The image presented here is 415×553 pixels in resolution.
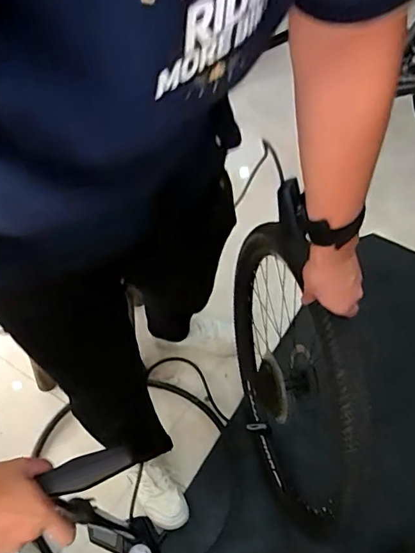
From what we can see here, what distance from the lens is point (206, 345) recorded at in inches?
53.37

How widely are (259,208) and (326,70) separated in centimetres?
61.3

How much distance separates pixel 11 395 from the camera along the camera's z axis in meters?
1.297

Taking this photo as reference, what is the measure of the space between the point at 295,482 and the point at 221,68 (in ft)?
3.095

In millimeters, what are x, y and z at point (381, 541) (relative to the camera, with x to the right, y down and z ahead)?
(439, 664, 1039)

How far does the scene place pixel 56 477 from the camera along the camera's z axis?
45.0cm

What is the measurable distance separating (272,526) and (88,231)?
984 millimetres

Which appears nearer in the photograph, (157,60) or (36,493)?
(157,60)

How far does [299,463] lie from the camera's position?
0.953 metres

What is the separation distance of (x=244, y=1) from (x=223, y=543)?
112.2 centimetres

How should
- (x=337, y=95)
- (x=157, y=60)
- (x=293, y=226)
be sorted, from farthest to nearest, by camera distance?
(x=293, y=226) → (x=337, y=95) → (x=157, y=60)

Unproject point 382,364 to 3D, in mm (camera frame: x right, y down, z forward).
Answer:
(524, 280, 1384)

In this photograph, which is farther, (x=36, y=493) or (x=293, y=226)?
(x=293, y=226)

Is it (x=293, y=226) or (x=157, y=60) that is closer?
(x=157, y=60)

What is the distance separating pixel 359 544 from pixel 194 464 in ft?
1.545

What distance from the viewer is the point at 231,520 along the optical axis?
1.087m

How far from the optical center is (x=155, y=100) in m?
0.266

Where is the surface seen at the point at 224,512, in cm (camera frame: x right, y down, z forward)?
(4.7, 62.3, 110.1)

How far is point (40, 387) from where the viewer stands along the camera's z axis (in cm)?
132.2

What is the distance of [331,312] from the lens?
66.7 cm

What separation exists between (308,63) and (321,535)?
0.850 metres

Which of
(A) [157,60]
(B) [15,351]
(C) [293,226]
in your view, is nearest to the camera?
(A) [157,60]

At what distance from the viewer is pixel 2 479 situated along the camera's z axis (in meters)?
0.407
